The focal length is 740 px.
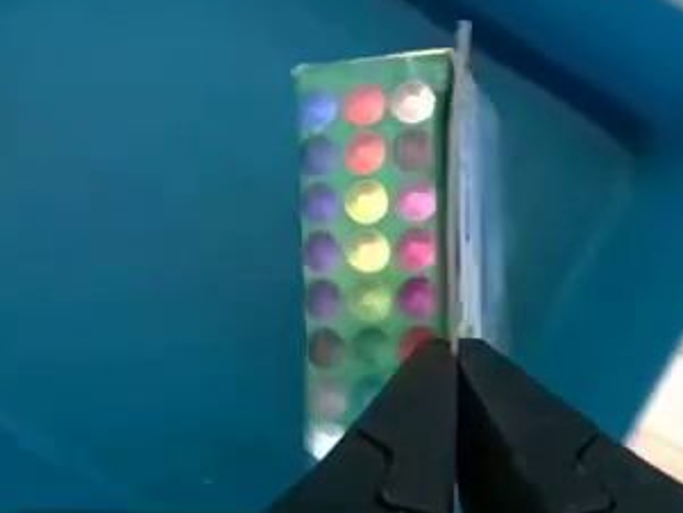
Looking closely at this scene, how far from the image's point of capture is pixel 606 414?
6.62 inches

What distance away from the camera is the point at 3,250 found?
222mm

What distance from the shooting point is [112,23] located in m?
0.226

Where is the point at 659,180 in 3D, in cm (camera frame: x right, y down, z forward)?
(9.0, -2.2, 20.3)

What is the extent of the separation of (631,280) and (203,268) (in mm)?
122

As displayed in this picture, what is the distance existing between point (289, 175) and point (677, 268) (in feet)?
0.371

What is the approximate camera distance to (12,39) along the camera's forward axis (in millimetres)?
225

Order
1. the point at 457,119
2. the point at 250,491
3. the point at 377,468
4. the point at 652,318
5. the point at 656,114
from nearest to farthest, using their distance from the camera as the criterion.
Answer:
the point at 377,468 < the point at 457,119 < the point at 652,318 < the point at 656,114 < the point at 250,491

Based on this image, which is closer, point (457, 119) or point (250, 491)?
point (457, 119)

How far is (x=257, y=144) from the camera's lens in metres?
0.225

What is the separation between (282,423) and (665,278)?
0.116m

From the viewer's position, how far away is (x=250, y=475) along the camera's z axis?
0.724 feet

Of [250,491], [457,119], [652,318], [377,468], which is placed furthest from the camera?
[250,491]

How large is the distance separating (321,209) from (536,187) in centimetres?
11.5

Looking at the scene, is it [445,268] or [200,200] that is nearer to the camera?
[445,268]

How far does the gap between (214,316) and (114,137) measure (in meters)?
0.062

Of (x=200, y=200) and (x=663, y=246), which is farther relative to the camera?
(x=200, y=200)

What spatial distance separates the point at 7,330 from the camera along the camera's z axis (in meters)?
0.221

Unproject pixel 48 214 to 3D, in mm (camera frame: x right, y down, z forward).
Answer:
(-86, -13, 223)

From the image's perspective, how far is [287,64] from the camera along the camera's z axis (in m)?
0.226

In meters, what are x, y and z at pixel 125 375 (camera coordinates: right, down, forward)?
(-0.063, 0.035, 0.221)

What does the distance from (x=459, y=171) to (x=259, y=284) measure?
11.6 centimetres

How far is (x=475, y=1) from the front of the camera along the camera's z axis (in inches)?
8.05
